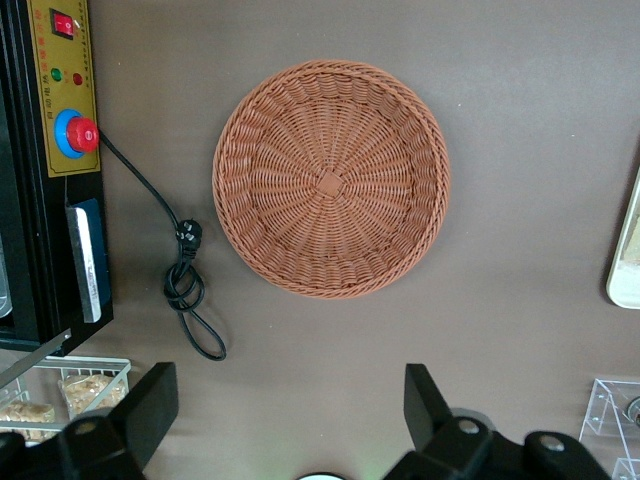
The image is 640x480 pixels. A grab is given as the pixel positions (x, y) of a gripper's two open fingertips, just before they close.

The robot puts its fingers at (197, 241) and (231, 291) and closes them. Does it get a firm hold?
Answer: No

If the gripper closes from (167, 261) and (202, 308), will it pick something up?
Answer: Yes

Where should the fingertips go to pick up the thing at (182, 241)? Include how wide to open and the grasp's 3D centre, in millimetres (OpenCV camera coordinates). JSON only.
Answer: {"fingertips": [[166, 259], [202, 265]], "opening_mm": 55, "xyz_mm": [-205, 26, 572]}

